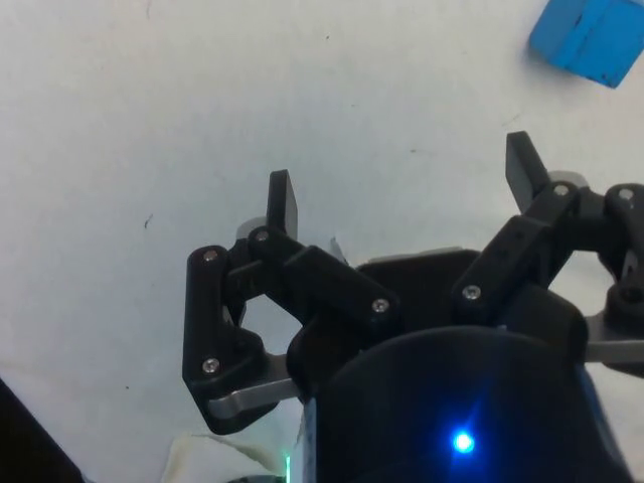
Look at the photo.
1. How far is it from pixel (128, 441) over to pixel (568, 153)?
A: 2063 mm
B: 4031 mm
C: 541 mm
D: 1056 mm
C
2. By what amount is pixel (434, 199) deeper than pixel (96, 36)?
A: 72 mm
B: 41 mm
A
3. camera to pixel (62, 428) distance pls
A: 677 mm
B: 392 mm
A
